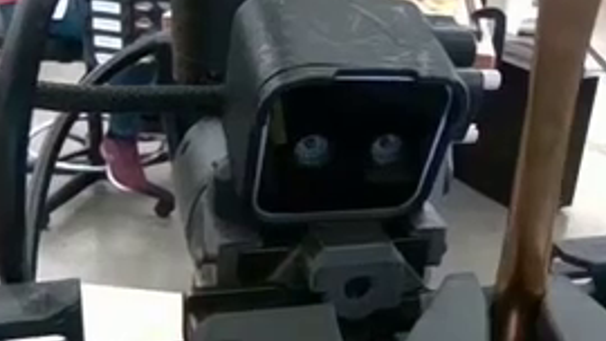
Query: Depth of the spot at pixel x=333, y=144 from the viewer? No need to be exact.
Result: 7 in
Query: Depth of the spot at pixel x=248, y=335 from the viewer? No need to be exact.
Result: 6 in
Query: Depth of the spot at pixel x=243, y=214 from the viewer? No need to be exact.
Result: 7 in
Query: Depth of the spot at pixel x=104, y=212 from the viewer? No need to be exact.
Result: 101 in
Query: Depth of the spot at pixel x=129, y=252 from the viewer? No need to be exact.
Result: 92 in
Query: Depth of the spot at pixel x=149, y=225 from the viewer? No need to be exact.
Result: 98 in
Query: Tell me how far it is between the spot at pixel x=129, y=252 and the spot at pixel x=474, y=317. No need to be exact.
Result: 91 in
